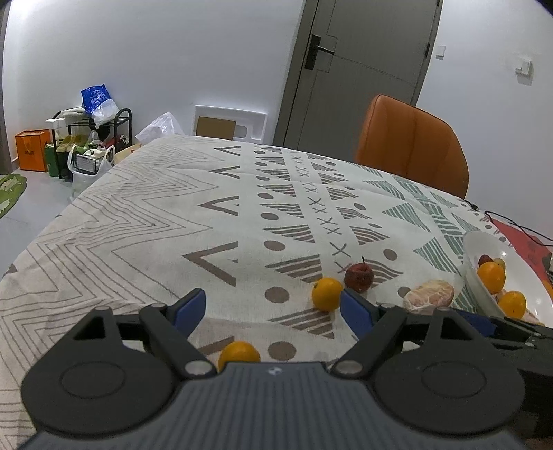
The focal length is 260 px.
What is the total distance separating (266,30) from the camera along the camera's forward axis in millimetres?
1205

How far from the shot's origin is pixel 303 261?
8.65 inches

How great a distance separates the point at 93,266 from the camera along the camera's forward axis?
0.169 meters

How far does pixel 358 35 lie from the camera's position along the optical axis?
120.3 centimetres

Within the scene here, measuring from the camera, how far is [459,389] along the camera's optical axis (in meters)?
0.042

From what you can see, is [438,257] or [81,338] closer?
[81,338]

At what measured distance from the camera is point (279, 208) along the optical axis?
287mm

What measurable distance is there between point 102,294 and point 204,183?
19.0 centimetres

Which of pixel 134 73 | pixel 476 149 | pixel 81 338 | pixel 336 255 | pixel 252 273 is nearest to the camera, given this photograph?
pixel 81 338

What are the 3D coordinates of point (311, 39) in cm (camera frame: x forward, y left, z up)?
(123.6, -22.4, 116.7)

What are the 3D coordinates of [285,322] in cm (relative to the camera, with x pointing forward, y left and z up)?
(17.7, -0.8, -6.6)

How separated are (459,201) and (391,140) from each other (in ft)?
0.938

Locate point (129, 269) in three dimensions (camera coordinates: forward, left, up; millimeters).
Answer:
(176, 113, -30)

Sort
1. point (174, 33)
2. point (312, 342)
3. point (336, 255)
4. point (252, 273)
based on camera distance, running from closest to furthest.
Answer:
point (312, 342) < point (252, 273) < point (336, 255) < point (174, 33)

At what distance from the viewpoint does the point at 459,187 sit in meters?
0.717

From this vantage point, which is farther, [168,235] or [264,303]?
[168,235]

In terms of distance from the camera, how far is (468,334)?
65 mm

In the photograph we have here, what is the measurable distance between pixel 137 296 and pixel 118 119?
5.759 ft

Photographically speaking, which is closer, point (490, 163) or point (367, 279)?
point (367, 279)

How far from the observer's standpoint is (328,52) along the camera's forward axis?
128.5 centimetres

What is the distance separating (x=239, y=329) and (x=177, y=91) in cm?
168.3

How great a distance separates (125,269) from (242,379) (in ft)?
0.530

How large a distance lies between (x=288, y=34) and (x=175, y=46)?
70.5 cm
